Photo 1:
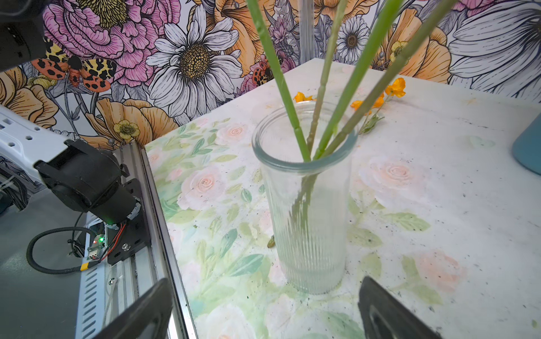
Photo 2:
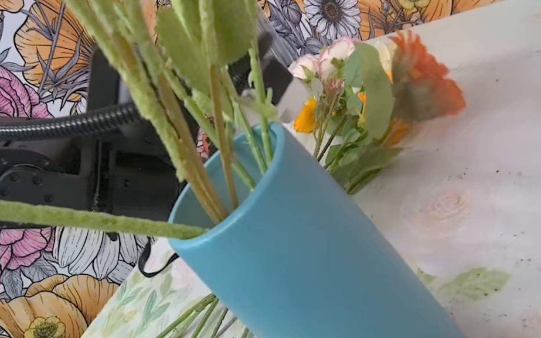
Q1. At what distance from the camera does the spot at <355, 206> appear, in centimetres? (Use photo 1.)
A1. 30.4 cm.

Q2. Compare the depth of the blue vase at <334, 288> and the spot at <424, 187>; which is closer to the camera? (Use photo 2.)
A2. The blue vase at <334, 288>.

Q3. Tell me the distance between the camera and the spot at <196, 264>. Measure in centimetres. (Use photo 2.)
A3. 16.3 cm.

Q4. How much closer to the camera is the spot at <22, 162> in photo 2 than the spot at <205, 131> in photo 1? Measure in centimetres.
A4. 28.5 cm.

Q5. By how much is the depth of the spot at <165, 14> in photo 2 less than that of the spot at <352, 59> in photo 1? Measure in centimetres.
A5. 52.9 cm.

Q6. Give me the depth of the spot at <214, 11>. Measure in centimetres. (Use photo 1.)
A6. 56.0 cm.

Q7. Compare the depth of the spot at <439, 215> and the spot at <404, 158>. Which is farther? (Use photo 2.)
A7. The spot at <404, 158>.

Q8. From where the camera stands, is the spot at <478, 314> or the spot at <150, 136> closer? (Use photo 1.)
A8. The spot at <478, 314>.

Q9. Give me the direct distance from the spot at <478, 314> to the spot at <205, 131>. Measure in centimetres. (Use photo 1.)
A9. 59.7 cm.

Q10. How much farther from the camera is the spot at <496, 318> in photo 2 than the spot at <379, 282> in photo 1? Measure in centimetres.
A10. 4.0 cm.

